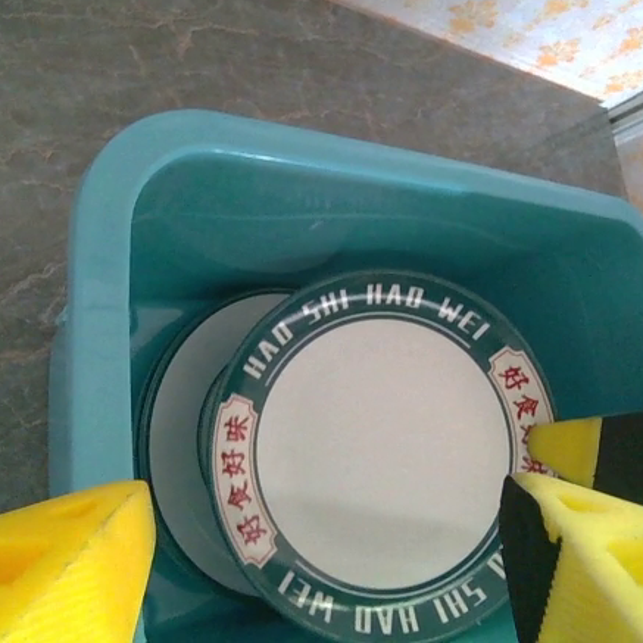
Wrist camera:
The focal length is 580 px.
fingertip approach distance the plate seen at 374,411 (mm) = 170
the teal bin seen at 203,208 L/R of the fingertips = left
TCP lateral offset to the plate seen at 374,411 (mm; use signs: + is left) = -24
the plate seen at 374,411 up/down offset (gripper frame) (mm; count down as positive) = 111
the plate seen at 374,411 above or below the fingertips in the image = above
